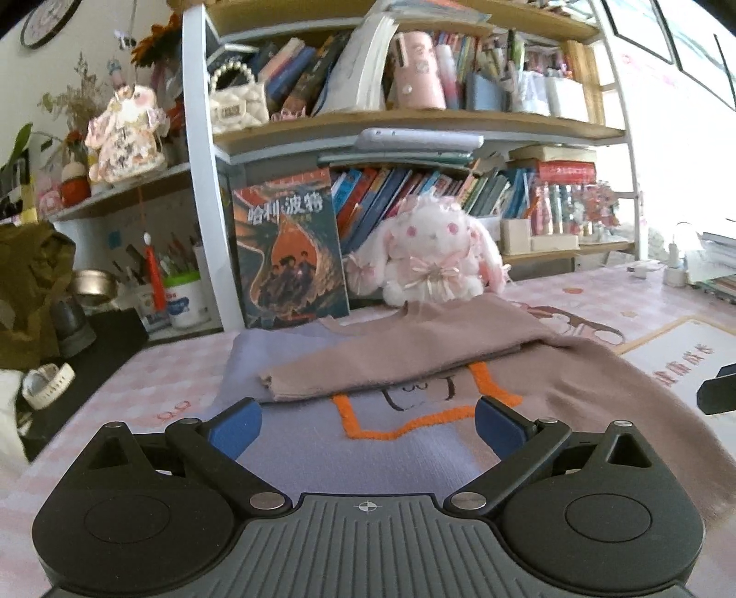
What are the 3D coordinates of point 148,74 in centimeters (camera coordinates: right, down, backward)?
(-54.8, -60.5, -55.9)

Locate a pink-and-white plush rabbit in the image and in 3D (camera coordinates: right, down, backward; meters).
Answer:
(433, 253), at (0.095, -0.094, -0.499)

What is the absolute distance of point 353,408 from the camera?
27.1 cm

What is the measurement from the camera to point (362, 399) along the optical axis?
11.12 inches

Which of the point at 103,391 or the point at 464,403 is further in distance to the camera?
the point at 103,391

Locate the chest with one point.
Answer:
(414, 414)

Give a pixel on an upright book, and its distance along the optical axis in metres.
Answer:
(288, 249), 0.503 metres

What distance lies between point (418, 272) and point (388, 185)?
8.26 inches

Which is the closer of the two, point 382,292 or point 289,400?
point 289,400

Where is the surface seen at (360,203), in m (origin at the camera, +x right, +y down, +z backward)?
(-0.016, -0.209, -0.607)

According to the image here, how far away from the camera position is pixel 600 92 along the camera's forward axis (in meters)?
0.581

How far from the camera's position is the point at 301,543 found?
4.8 cm

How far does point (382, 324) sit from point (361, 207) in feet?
0.854

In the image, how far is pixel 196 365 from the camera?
41.7 centimetres

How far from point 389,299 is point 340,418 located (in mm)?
289

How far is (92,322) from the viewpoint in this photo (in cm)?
45.3

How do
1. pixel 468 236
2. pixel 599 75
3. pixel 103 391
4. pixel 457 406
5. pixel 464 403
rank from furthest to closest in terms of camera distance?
pixel 599 75
pixel 468 236
pixel 103 391
pixel 464 403
pixel 457 406

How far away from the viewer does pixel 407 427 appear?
0.217 metres

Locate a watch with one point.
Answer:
(46, 387)

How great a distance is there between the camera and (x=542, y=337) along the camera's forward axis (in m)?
0.322

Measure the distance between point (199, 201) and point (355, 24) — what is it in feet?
1.554
